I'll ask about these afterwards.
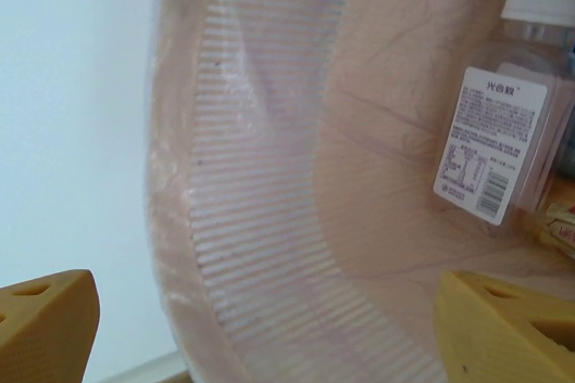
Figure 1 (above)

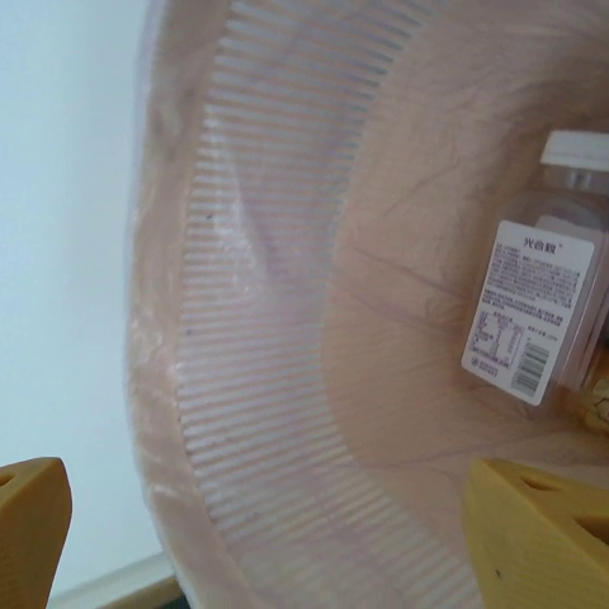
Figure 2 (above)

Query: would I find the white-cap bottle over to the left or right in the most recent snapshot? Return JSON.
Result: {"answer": "right"}
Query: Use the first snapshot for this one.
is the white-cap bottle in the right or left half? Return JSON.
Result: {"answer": "right"}
